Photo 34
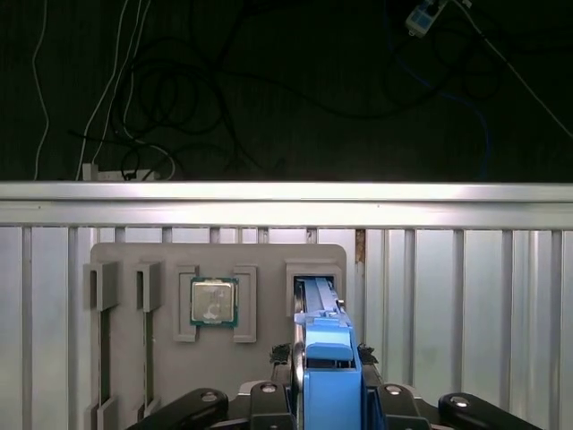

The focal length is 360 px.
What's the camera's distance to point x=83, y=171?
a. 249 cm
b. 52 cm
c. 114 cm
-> c. 114 cm
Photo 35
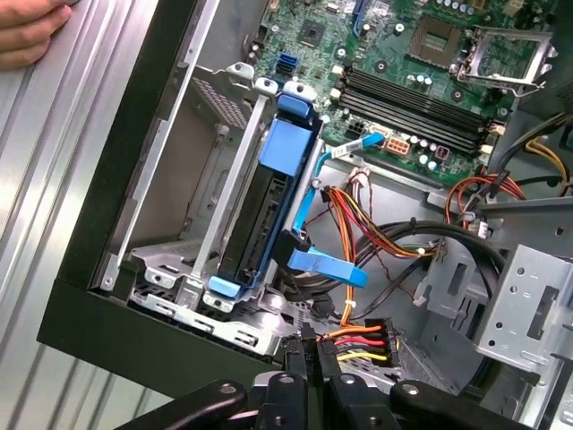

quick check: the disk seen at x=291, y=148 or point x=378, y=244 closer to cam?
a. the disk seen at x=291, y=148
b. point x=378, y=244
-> a. the disk seen at x=291, y=148
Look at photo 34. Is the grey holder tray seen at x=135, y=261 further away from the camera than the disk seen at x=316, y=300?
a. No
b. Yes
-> b. Yes
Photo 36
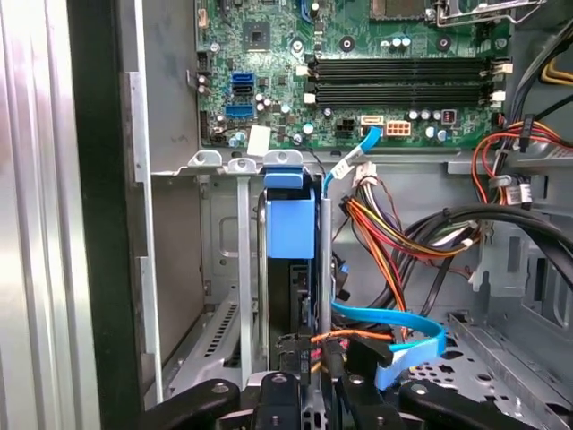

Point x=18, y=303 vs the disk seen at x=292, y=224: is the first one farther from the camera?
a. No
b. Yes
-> b. Yes
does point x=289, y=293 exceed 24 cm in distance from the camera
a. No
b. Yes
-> a. No
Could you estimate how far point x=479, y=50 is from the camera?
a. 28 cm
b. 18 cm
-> a. 28 cm
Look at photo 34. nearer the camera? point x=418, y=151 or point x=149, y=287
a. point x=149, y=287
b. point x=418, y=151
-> a. point x=149, y=287
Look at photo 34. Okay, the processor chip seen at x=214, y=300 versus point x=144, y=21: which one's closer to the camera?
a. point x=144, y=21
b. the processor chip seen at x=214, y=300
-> b. the processor chip seen at x=214, y=300
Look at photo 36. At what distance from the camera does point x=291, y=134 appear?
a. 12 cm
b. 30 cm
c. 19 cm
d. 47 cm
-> b. 30 cm
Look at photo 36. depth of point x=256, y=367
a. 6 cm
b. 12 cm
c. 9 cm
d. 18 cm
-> d. 18 cm
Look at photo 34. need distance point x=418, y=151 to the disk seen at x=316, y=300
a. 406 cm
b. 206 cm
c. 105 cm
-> c. 105 cm
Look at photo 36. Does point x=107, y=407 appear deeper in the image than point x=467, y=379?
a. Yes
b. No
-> b. No
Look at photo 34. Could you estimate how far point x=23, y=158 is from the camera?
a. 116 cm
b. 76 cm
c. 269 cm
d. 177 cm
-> a. 116 cm
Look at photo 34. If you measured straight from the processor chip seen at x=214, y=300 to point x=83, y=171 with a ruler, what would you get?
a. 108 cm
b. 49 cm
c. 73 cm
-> a. 108 cm
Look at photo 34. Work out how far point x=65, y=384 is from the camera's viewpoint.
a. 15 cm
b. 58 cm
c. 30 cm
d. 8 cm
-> c. 30 cm
